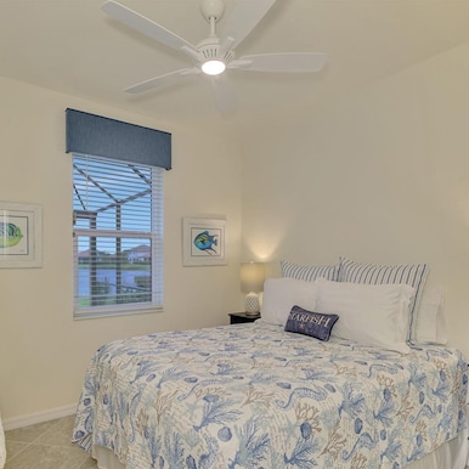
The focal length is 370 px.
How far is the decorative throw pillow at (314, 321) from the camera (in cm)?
251.2
